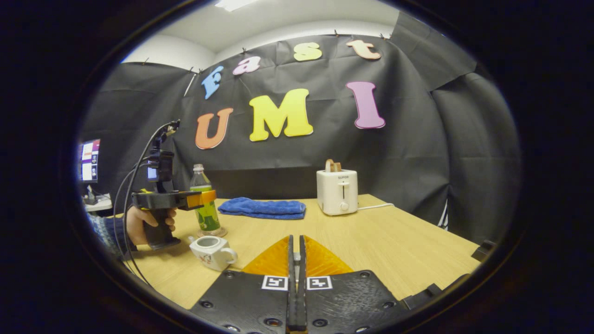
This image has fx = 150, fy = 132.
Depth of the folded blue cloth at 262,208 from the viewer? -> 51.3 centimetres.
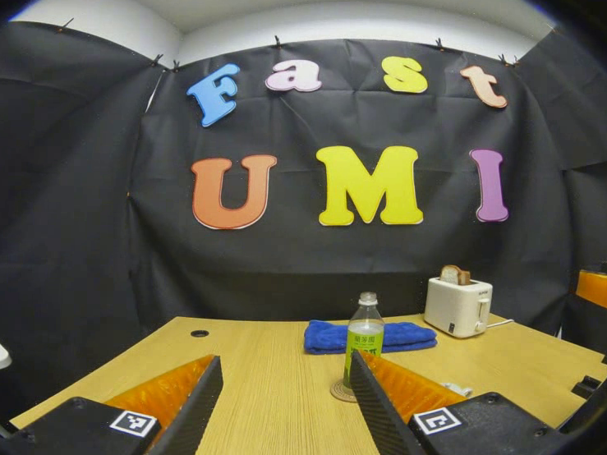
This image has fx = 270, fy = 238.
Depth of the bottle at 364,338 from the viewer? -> 35.3 centimetres.
